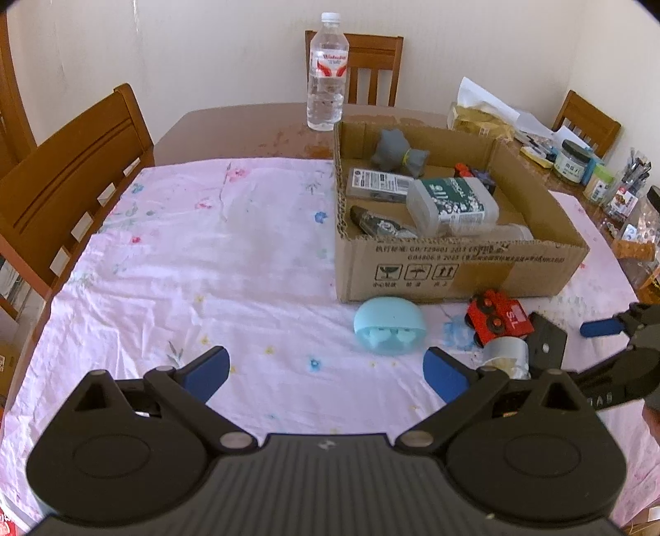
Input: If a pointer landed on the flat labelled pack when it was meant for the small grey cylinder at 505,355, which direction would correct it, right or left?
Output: right
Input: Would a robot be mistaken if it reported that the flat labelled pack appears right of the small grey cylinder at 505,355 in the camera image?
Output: yes
